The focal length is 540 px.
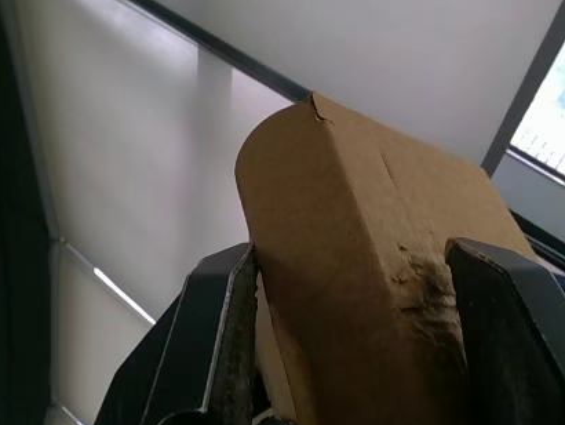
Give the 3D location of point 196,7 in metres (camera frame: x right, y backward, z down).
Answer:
(-0.128, -0.823, -0.305)

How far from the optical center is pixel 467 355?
8.6 centimetres

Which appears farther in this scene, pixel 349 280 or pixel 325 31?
pixel 325 31

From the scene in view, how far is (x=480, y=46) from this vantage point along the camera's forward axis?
60.7 centimetres

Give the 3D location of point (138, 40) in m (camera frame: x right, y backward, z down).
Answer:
(-0.236, -0.910, -0.281)

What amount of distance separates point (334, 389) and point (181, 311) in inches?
1.14

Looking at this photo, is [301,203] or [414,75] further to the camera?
[414,75]

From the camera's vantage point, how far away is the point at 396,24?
2.123ft

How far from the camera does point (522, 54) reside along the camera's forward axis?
1.937 feet

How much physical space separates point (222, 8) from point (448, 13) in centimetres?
34.5

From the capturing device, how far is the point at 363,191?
10.0cm

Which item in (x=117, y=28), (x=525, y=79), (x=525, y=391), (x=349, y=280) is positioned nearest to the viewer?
(x=525, y=391)

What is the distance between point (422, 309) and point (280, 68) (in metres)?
0.740

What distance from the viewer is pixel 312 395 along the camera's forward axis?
0.089 meters

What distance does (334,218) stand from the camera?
9.7 cm

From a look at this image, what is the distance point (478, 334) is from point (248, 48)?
2.540 ft

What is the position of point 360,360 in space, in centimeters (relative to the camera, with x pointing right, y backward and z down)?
(1.2, -8.6, 2.4)

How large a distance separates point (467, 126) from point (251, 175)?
0.625 metres

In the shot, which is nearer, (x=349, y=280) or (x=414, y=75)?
(x=349, y=280)

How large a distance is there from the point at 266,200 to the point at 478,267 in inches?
1.71

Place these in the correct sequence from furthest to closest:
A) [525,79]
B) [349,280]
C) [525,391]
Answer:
1. [525,79]
2. [349,280]
3. [525,391]

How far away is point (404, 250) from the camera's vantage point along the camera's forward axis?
3.82 inches

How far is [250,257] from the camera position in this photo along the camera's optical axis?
10.1 cm
